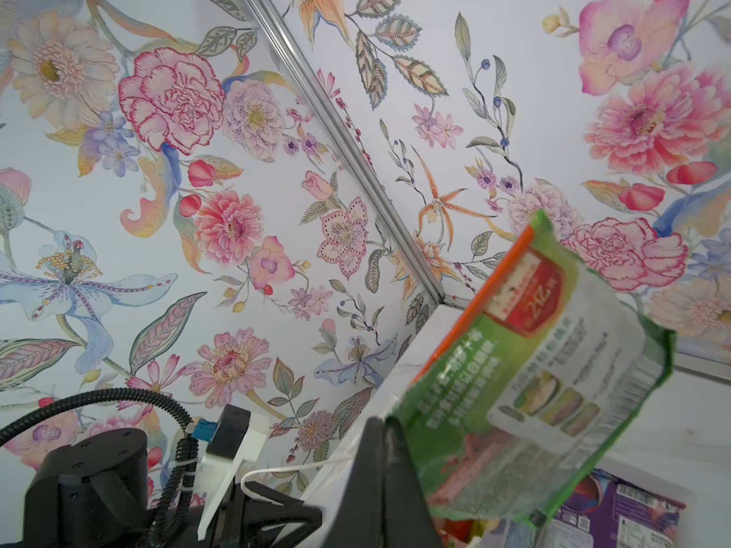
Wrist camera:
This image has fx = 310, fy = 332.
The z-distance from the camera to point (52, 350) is 49.5 cm.
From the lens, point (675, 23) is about 24.9 cm away.
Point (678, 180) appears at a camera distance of 32.7 cm.
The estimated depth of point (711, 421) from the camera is 37.8 cm.
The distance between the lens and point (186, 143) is 54.4 cm.
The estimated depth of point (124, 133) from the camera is 50.0 cm.
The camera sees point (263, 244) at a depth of 63.3 cm.
